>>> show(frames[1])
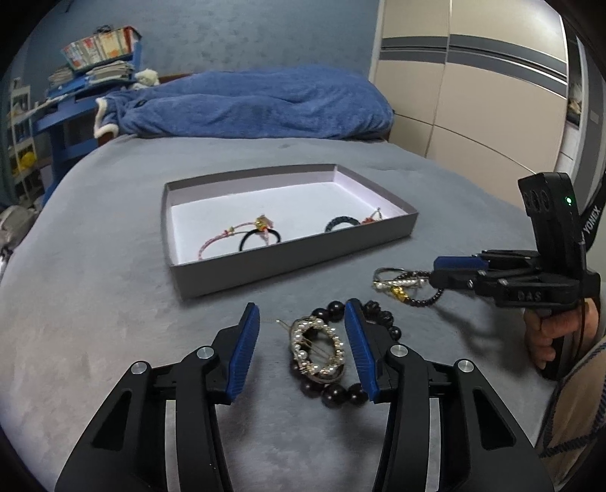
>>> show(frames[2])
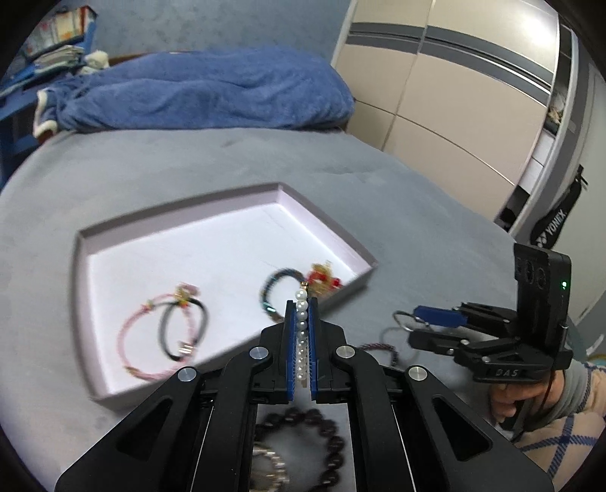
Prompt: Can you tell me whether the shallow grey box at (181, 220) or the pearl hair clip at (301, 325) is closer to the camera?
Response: The pearl hair clip

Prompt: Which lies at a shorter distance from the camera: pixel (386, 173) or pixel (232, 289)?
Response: Pixel (232, 289)

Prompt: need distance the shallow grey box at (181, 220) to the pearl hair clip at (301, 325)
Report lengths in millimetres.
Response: 227 mm

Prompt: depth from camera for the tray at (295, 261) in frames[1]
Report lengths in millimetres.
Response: 204 mm

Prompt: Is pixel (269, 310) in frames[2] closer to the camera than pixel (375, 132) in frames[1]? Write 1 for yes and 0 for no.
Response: 1

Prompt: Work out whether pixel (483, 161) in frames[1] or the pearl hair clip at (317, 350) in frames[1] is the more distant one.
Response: Pixel (483, 161) in frames[1]

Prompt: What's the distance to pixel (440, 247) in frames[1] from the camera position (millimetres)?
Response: 283 mm

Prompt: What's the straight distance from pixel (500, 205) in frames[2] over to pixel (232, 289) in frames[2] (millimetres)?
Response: 1326 mm

